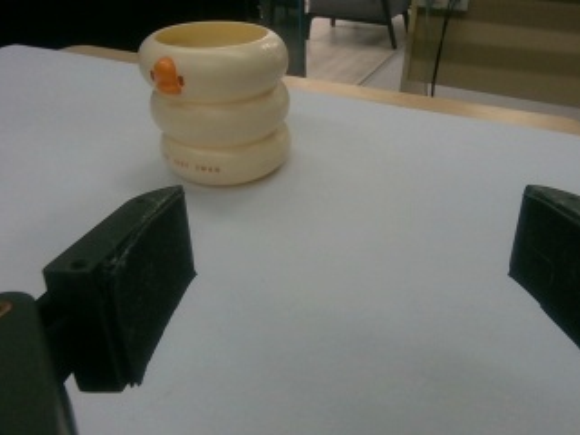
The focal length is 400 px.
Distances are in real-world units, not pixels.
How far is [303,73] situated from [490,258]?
227.6cm

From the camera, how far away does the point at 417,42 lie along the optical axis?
146.5 centimetres

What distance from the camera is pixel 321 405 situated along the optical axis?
6.51 inches

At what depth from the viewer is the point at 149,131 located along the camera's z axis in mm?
386

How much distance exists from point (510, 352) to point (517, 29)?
1.504 m

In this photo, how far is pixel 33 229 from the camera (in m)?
0.273

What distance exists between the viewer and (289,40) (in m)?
2.031

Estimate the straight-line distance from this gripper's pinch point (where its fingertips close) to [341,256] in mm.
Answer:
127

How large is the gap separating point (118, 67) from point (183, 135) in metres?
0.334

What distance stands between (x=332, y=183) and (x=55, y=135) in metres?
0.269

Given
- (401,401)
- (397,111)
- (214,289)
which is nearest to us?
(401,401)

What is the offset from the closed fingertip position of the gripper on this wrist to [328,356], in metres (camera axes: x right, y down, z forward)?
(0.000, 0.058, 0.072)

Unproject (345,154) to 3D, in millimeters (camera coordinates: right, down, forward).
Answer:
(48, -54, 337)

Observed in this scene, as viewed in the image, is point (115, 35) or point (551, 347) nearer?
point (551, 347)

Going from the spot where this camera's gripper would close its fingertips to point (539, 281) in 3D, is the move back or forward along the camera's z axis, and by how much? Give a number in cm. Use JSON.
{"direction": "back", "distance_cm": 2.4}

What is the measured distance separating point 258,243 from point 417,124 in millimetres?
226

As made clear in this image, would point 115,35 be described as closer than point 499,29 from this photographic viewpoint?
No

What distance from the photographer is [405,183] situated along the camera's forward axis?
296mm

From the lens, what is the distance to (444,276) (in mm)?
217

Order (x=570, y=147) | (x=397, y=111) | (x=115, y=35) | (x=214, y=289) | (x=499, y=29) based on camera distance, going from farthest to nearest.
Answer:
(x=115, y=35)
(x=499, y=29)
(x=397, y=111)
(x=570, y=147)
(x=214, y=289)

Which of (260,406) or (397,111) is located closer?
(260,406)

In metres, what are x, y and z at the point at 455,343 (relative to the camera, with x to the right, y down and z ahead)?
(0.080, 0.061, 0.183)

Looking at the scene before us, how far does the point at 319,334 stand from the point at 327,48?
3.437 m

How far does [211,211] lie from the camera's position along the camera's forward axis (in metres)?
0.281

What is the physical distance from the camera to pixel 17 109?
0.438m

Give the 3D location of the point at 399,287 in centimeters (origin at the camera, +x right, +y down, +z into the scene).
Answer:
(6.1, 3.9, 21.4)

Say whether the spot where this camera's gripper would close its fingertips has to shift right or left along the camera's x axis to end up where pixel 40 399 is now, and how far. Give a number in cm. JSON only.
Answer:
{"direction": "left", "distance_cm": 4.8}
